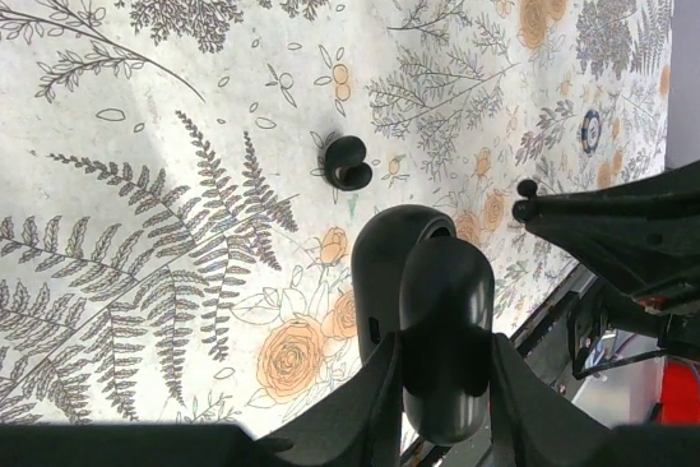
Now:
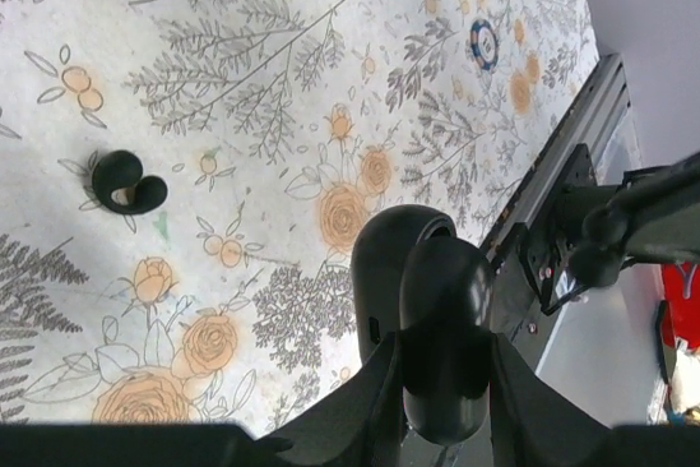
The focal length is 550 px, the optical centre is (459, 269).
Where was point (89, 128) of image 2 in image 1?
[335, 113]
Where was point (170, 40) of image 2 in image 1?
[401, 62]
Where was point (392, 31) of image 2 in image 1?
[534, 100]
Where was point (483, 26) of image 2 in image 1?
[594, 116]
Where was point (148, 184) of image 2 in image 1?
[360, 169]
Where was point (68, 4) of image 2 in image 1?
[353, 17]
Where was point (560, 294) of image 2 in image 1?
[588, 364]
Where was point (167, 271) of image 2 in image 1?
[344, 242]
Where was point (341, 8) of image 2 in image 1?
[508, 71]
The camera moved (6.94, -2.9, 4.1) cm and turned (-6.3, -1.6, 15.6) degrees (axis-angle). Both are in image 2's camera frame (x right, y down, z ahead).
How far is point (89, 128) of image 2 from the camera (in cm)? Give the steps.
In image 1: (335, 113)
Lens distortion: small
Without the rotation = (335, 113) rotated by (6.3, 1.6, -15.6) degrees = (300, 86)
Parallax in x = 300 - 89 = 211 px
Pixels from centre = 300 - 459 = -159 px
Depth = (focal length × move right - pixels from centre × move ahead) / parallax = (550 × 6.94 - (-159) × 4.1) / 211 = (3817 - (-651.9)) / 211 = 4468.9 / 211 = 21.2 cm
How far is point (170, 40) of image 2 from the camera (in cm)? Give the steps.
In image 1: (401, 62)
Lens distortion: small
Without the rotation = (401, 62) rotated by (6.3, 1.6, -15.6) degrees = (350, 14)
Parallax in x = 350 - 170 = 180 px
Pixels from centre = 350 - 459 = -109 px
Depth = (focal length × move right - pixels from centre × move ahead) / parallax = (550 × 6.94 - (-109) × 4.1) / 180 = (3817 - (-446.9)) / 180 = 4263.9 / 180 = 23.7 cm
